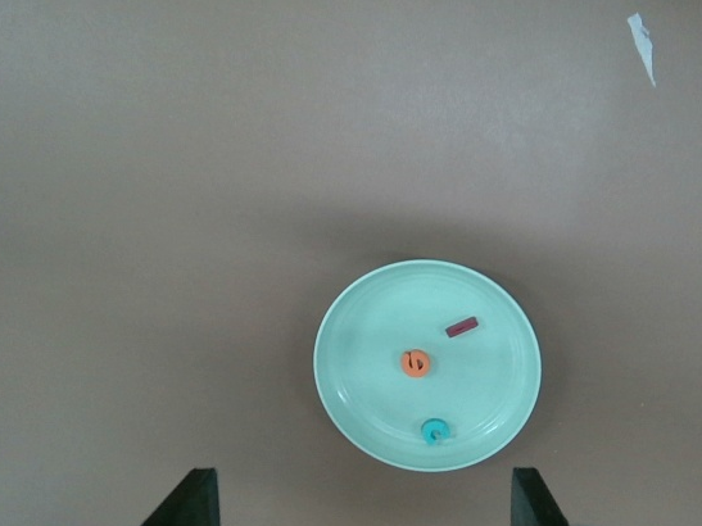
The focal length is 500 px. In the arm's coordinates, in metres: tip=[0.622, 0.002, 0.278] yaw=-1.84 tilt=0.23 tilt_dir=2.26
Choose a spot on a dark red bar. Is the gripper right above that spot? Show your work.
Dark red bar: pixel (466, 323)
Spot straight below the gripper: (428, 276)
Gap right in the picture ≈ 0.033 m
Gap up in the picture ≈ -0.042 m
Picture right, in the arm's axes = (cos(yaw), sin(yaw)) = (cos(-1.84), sin(-1.84)) = (-0.266, -0.964)
Picture up, in the arm's axes = (-sin(yaw), cos(yaw)) = (0.964, -0.266)
Move = gap right · picture right + gap up · picture up = 0.033 · (-0.266, -0.964) + (-0.042) · (0.964, -0.266) = (-0.049, -0.021) m
Goal = tip + move = (0.622, 0.002) + (-0.049, -0.021) = (0.573, -0.019) m
Length of the move = √((-0.049)² + (-0.021)²) = 0.053 m
Lined up (within 0.02 m)? 0.053 ≥ 0.02, so no
